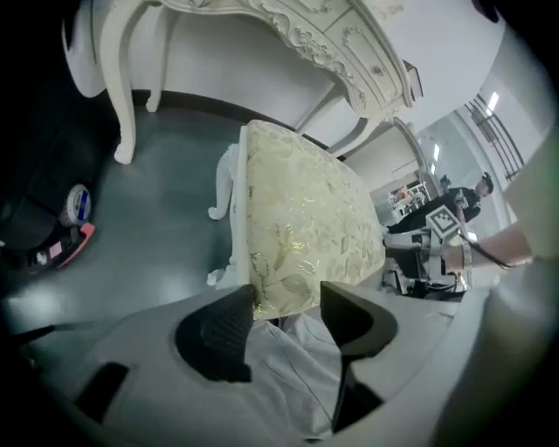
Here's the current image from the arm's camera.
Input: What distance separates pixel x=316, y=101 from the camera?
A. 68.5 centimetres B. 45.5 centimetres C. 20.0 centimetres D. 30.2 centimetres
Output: A.
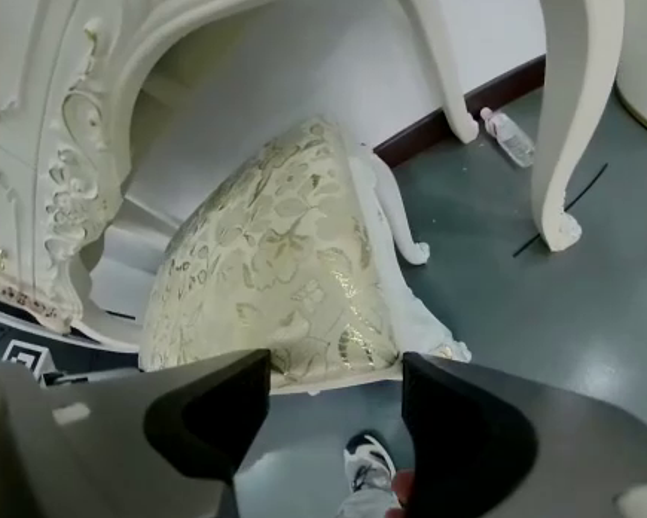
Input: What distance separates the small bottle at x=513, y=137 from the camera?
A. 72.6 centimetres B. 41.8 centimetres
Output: B.
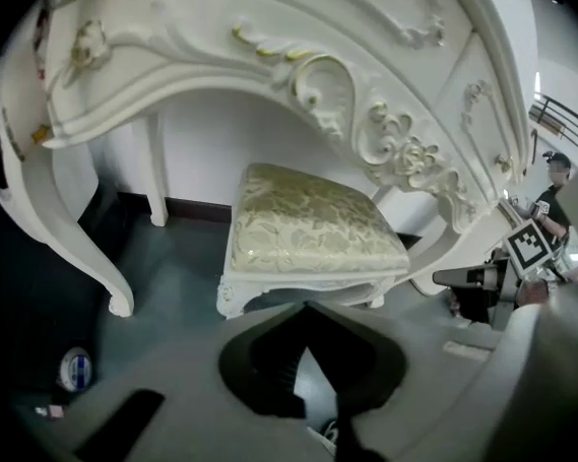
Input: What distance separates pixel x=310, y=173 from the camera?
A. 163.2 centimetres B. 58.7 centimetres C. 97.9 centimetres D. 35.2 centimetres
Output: B.
